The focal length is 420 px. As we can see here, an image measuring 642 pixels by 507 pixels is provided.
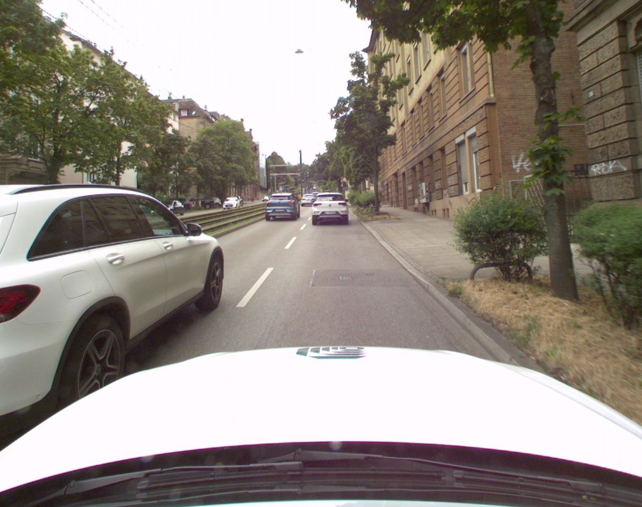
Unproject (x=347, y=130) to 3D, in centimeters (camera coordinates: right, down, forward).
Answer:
(130, -599, 1978)

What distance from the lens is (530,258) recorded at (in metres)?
5.58

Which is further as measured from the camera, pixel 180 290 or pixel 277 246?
pixel 277 246

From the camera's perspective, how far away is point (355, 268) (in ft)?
28.0

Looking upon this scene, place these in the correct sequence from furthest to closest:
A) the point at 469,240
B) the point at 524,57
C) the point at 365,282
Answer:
the point at 365,282, the point at 469,240, the point at 524,57

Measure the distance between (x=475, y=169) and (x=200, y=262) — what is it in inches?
479

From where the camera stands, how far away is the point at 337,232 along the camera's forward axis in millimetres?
16192

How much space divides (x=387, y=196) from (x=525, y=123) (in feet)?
81.1

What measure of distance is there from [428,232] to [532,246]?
28.1 feet

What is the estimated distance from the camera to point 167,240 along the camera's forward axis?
4247 millimetres

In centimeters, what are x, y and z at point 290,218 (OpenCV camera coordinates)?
(-181, -210, 2495)

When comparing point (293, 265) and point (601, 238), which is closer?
point (601, 238)

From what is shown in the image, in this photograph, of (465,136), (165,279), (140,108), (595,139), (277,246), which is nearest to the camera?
(165,279)

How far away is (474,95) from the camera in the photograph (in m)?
14.0

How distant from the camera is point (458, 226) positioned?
5822 mm

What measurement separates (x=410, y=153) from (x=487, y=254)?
2093 cm

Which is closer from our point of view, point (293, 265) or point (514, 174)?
point (293, 265)

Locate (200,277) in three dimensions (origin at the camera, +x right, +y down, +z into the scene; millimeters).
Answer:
(-1474, 268, 5217)

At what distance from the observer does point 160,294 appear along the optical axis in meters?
4.06

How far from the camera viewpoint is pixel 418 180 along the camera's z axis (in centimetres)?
2344

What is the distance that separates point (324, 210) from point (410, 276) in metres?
11.8

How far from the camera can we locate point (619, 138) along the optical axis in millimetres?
7160

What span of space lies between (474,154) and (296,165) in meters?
59.6
